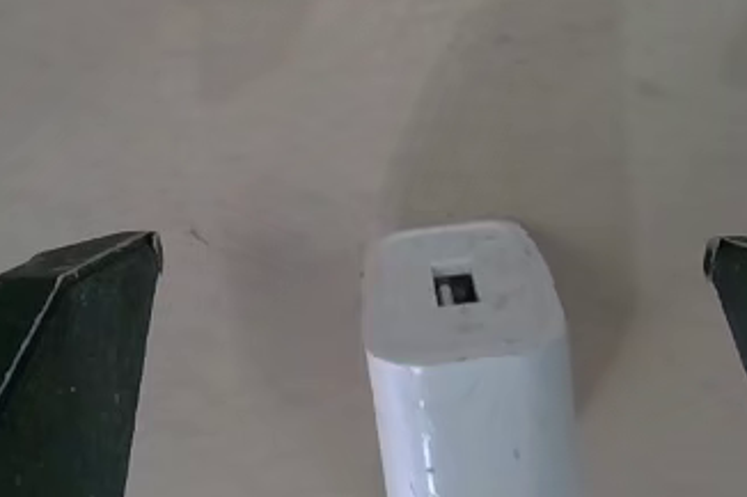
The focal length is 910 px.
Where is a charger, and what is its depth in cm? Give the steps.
Position in the image: (475, 427)
Edges: (383, 467), (577, 450)
Span in the image = √((577 - 383)² + (467 - 450)²) = 195 px
True span ≈ 2.2 cm
Distance = focal length × true span / span in the image = 910 × 2.2 / 195 = 10.3 cm
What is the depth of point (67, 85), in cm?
12.0
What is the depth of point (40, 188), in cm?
12.4
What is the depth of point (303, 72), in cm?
12.2
